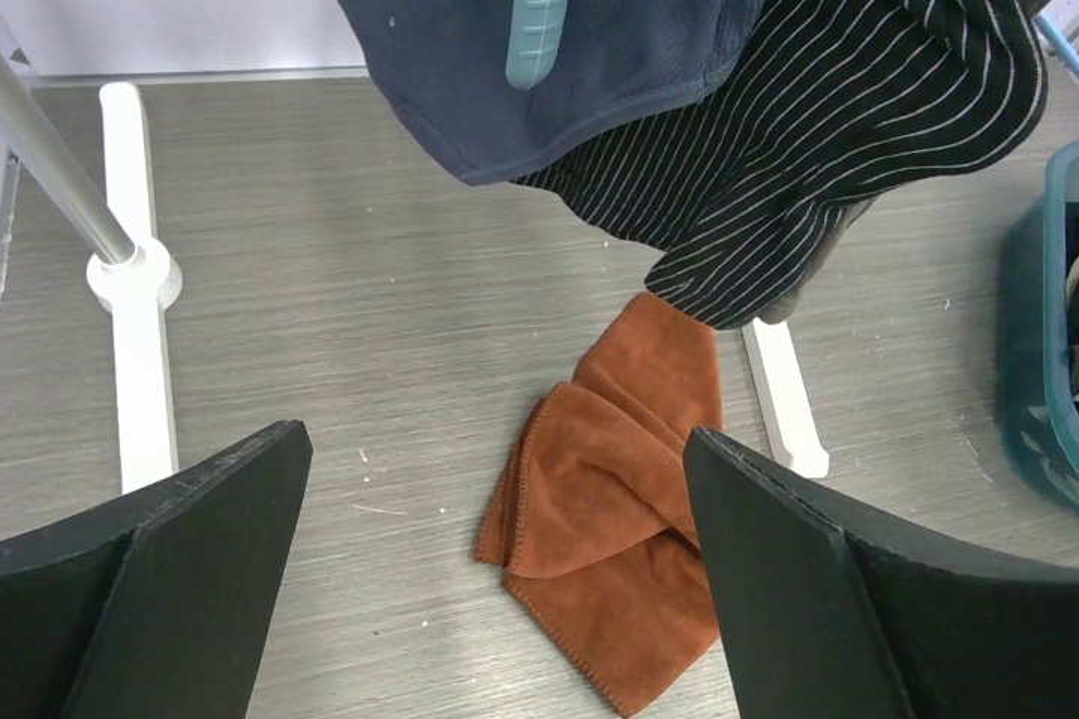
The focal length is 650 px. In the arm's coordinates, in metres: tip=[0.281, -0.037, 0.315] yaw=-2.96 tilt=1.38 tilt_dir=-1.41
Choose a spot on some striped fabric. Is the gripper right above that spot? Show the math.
Striped fabric: at (880, 96)
Going straight down, the gripper lands at: (436, 619)
Gap right in the image ~ 0.101 m
Gap up in the image ~ 0.091 m
Image right, in the arm's axes = (cos(yaw), sin(yaw)) = (cos(-2.96), sin(-2.96)) = (-0.984, -0.181)
Image up, in the arm's axes = (-sin(yaw), cos(yaw)) = (0.181, -0.984)
Move = gap right * image right + gap up * image up = 0.101 * (-0.984, -0.181) + 0.091 * (0.181, -0.984) = (-0.083, -0.108) m
Goal = tip + move = (0.281, -0.037) + (-0.083, -0.108) = (0.198, -0.145) m
Length of the move = sqrt((-0.083)**2 + (-0.108)**2) = 0.136 m
Lined up (within 0.02 m)? 0.136 >= 0.02, so no
